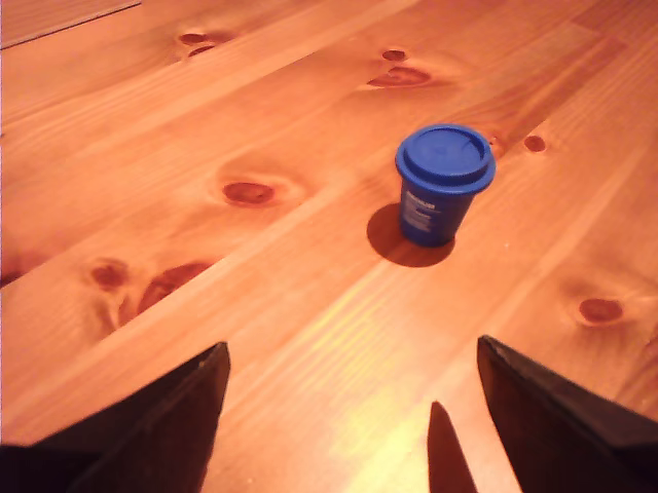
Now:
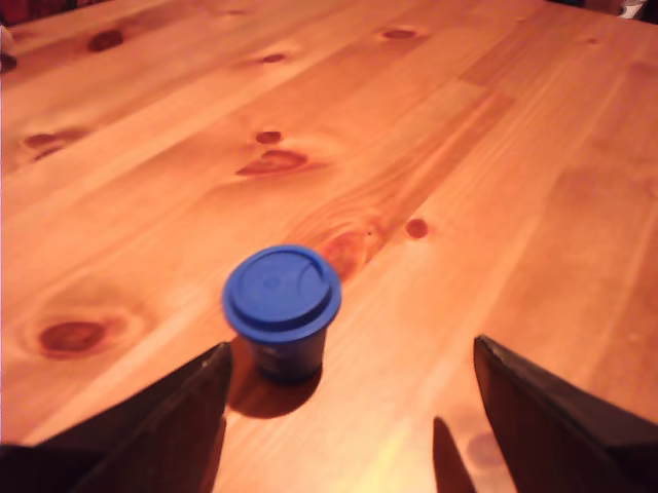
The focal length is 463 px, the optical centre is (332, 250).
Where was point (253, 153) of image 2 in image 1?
[381, 68]
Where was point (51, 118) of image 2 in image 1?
[199, 22]
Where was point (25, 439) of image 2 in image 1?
[224, 257]
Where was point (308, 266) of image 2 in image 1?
[469, 142]
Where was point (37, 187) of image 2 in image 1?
[198, 77]
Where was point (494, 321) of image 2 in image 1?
[604, 221]
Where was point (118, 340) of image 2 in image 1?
[285, 199]
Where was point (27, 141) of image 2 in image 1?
[181, 38]
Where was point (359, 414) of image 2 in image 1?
[487, 273]
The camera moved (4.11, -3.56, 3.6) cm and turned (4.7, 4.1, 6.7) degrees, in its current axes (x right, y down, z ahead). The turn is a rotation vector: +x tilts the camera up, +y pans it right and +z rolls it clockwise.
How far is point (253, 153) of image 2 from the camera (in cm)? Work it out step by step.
In image 1: (381, 68)
Lens distortion: small
Corrected for the turn = (381, 68) rotated by (-4.7, -4.1, -6.7) degrees = (328, 109)
Parallax in x = 328 - 253 = 75 px
Pixels from centre = 328 - 332 = -4 px
Depth = (focal length · move right - pixels from centre · move ahead) / parallax = (463 · 4.11 - (-4) · 3.6) / 75 = (1902.93 - (-14.4)) / 75 = 1917.33 / 75 = 25.6 cm
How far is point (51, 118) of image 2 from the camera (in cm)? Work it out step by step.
In image 1: (199, 22)
Lens distortion: small
Corrected for the turn = (199, 22) rotated by (-4.7, -4.1, -6.7) degrees = (144, 81)
Parallax in x = 144 - 51 = 93 px
Pixels from centre = 144 - 332 = -188 px
Depth = (focal length · move right - pixels from centre · move ahead) / parallax = (463 · 4.11 - (-188) · 3.6) / 93 = (1902.93 - (-676.8)) / 93 = 2579.73 / 93 = 27.7 cm
